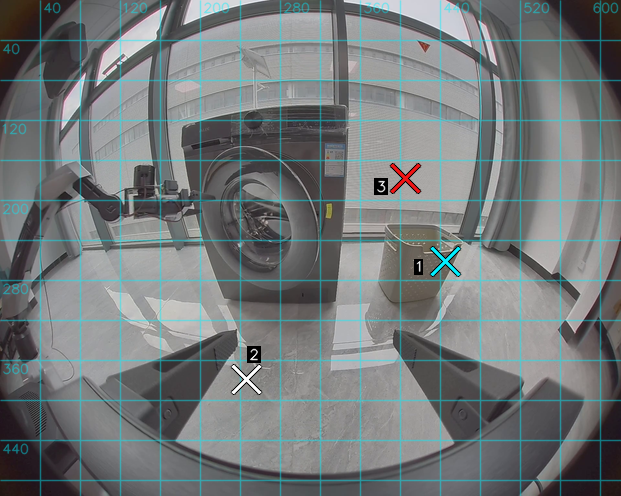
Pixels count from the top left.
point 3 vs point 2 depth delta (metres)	0.754
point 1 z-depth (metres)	0.684
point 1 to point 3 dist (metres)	0.867
